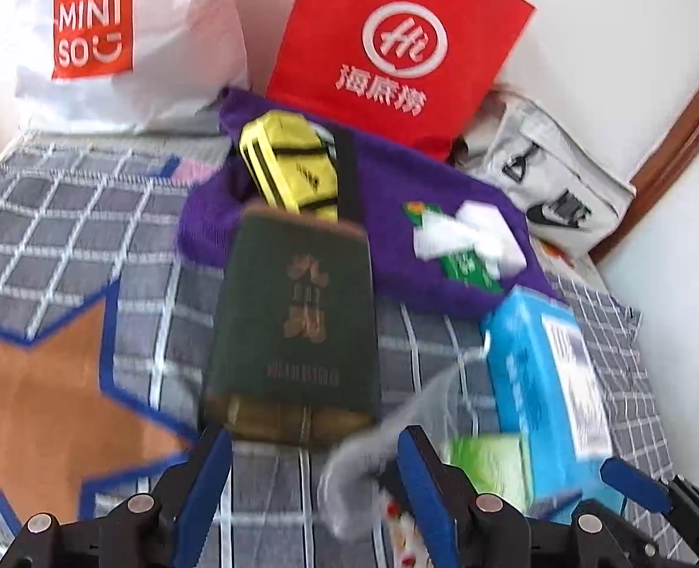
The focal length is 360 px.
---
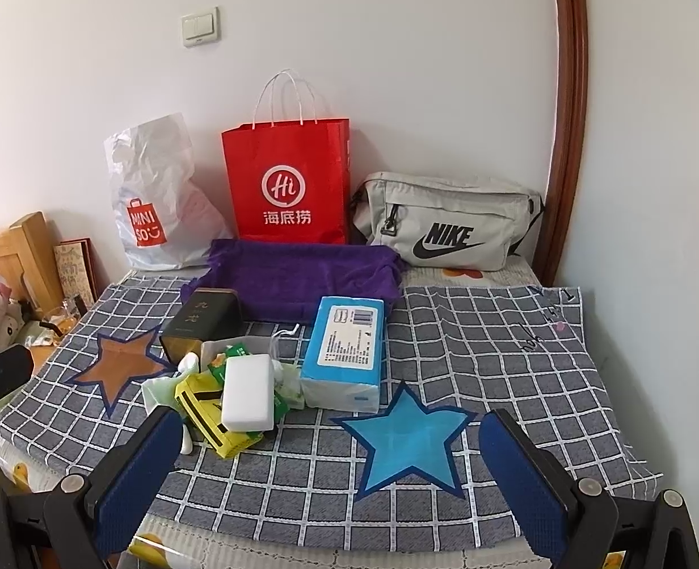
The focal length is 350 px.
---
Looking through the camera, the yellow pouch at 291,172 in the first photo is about 0.25 m away.
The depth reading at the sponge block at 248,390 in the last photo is 0.34 m.
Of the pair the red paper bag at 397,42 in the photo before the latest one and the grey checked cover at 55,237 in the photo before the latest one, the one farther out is the red paper bag.
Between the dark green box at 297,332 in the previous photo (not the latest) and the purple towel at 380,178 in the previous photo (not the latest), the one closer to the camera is the dark green box.
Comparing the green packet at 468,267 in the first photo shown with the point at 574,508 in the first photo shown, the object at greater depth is the green packet at 468,267 in the first photo shown.
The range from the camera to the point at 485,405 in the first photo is 0.26 m.
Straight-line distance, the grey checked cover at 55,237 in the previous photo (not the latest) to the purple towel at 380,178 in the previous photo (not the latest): 0.32 m.
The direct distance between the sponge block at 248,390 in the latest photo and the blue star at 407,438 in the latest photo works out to 0.18 m.
